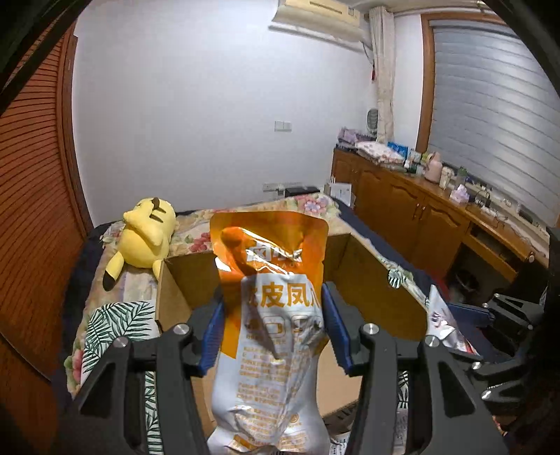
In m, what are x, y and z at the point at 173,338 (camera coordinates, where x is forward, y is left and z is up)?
(0.069, 0.041, -0.041)

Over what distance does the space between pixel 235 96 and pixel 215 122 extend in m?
0.284

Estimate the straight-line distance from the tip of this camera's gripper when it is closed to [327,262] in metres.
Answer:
0.260

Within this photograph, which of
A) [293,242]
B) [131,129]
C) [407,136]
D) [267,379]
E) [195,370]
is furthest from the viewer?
[407,136]

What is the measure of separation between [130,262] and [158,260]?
0.122m

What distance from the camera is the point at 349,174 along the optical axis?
1.979 m

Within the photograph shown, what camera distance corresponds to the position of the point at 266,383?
3.23 inches

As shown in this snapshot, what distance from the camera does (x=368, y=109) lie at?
198.3 centimetres

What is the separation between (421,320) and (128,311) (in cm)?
47.6

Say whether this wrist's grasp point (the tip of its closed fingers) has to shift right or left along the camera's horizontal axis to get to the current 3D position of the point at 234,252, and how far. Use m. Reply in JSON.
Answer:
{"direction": "left", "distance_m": 0.021}

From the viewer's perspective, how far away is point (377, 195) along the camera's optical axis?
1668 mm

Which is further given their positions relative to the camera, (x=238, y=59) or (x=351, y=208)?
(x=351, y=208)

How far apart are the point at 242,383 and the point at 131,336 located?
316mm

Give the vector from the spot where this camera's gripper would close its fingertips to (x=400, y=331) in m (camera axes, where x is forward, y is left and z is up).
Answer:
(0.117, -0.176, -0.107)

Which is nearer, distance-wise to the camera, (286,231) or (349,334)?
(349,334)

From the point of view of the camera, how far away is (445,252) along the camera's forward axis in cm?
109.3

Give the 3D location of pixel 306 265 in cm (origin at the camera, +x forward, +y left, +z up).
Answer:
(10.7, -1.4, -1.7)

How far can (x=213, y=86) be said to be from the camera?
4.634 feet

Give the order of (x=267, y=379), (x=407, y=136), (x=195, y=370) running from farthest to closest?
1. (x=407, y=136)
2. (x=267, y=379)
3. (x=195, y=370)

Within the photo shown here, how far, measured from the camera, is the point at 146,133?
1.406 metres

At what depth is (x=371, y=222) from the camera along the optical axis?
1794mm

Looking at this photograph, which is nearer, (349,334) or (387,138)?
(349,334)

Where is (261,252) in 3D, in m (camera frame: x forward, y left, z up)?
(0.102, 0.008, -0.010)

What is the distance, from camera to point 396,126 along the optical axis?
1676 mm

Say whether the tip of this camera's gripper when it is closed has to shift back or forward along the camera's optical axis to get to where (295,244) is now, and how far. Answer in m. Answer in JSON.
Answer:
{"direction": "back", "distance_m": 0.021}

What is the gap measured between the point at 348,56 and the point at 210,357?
252.1 centimetres

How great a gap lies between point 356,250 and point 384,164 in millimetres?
1507
